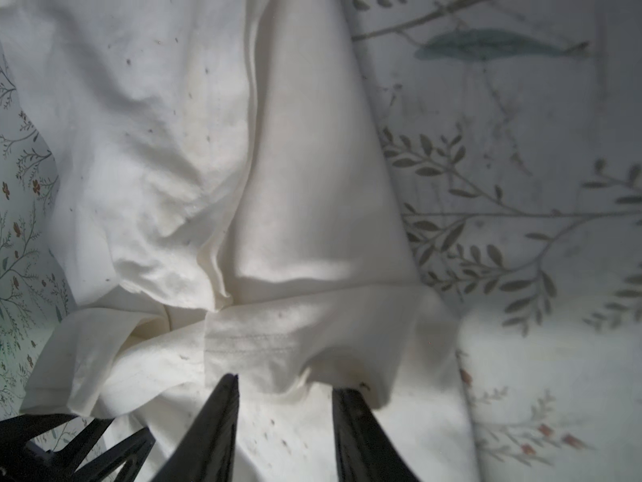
Q: how far away is the point at (562,191) from the camera in this shot
(Unit: inches) Answer in a sentence.
A: From the lens, the point at (562,191) is about 3.6 inches away.
Q: How far does the camera sit from the point at (607,400)? (Unit: inches) Answer in a sentence.
A: The range from the camera to the point at (607,400) is 3.9 inches.
Q: depth from camera for the point at (504,34)
(Unit: inches) Answer in a sentence.
A: From the lens, the point at (504,34) is about 3.5 inches away.
Q: Now determine: the point at (412,449) or the point at (533,219), which is farther from the camera? Answer in a sentence.
A: Of the point at (412,449) and the point at (533,219), the one with the larger depth is the point at (412,449).
Q: Which sits in front relative to the camera, the point at (582,62) or the point at (145,83)? Answer in a sentence.
A: Between the point at (582,62) and the point at (145,83), the one more in the foreground is the point at (582,62).
